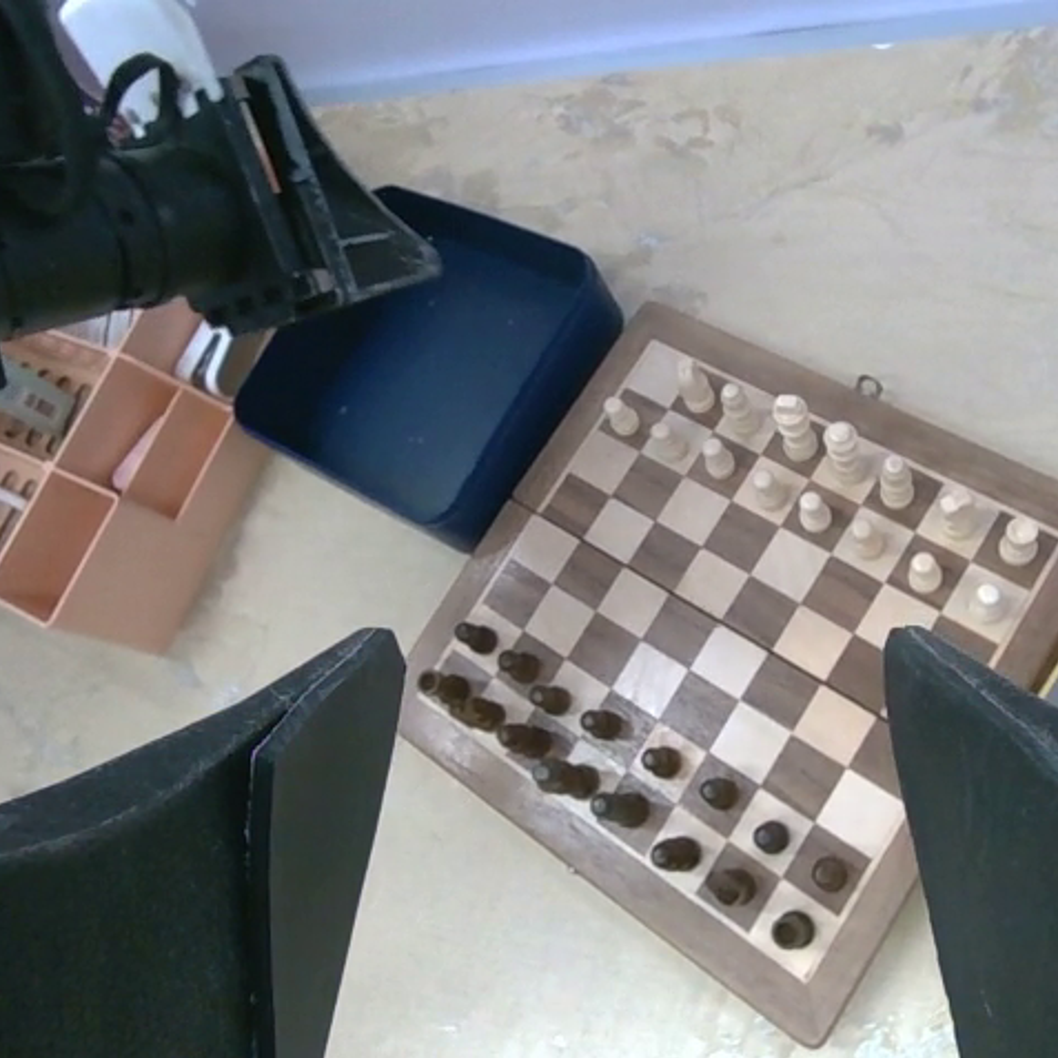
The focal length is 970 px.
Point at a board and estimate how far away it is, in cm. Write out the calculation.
Pixel: (706, 615)
Endpoints: (595, 885), (883, 401)
Size in the image = sqrt((883 - 595)^2 + (885 - 401)^2) = 563 px
Physical size ≈ 28.9 cm
Distance from the camera = focal length * physical size / size in the image = 970 * 28.9 / 563 = 49.8 cm
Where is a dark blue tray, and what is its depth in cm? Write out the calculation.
Pixel: (413, 389)
Endpoints: (345, 484), (519, 229)
Size in the image = sqrt((519 - 345)^2 + (484 - 229)^2) = 309 px
Physical size ≈ 19.6 cm
Distance from the camera = focal length * physical size / size in the image = 970 * 19.6 / 309 = 61.5 cm
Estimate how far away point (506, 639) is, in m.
0.529
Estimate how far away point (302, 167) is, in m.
0.391
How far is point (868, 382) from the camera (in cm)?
53.0
